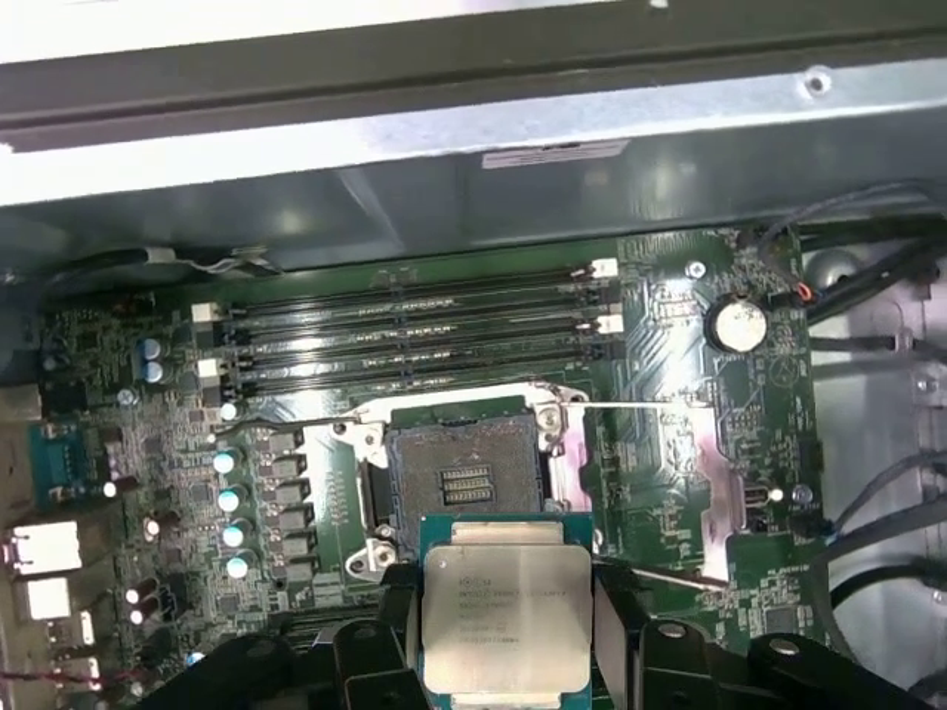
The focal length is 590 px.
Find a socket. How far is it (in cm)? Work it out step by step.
Location: (465, 481)
Edge pixels: (394, 491), (541, 472)
Span in pixels = √((541 − 394)² + (491 − 472)²) = 148 px
True span ≈ 5.8 cm
Distance = focal length × true span / span in pixels = 590 × 5.8 / 148 = 23.1 cm
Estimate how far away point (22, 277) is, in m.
0.18
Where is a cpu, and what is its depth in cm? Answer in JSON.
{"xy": [508, 614], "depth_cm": 14.3}
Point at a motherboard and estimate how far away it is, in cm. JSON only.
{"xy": [666, 340], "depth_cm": 23.4}
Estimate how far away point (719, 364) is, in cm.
23.5
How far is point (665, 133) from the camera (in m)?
0.08
